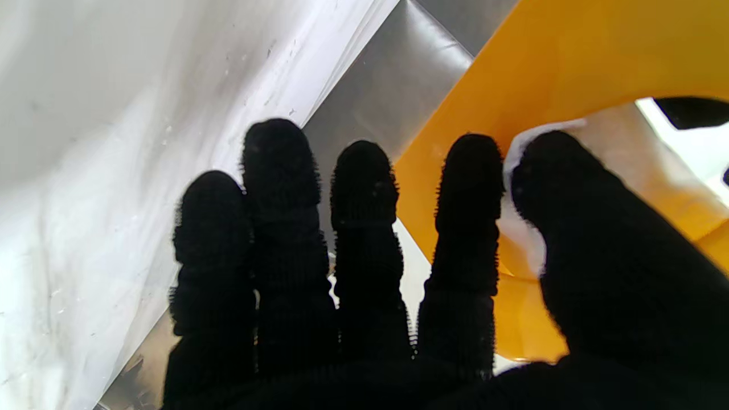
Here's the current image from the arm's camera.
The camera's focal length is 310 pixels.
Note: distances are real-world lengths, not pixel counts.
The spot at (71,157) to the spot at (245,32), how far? about 109 millimetres
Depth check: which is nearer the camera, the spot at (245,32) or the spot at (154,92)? the spot at (154,92)
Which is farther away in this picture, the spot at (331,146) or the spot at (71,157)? the spot at (331,146)
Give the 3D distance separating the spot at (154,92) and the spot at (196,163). about 101 millimetres
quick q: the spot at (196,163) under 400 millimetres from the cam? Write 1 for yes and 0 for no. 1
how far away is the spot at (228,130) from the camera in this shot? about 249 millimetres
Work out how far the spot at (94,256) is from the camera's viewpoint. about 198 millimetres
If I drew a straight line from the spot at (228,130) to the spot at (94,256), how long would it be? about 125 millimetres
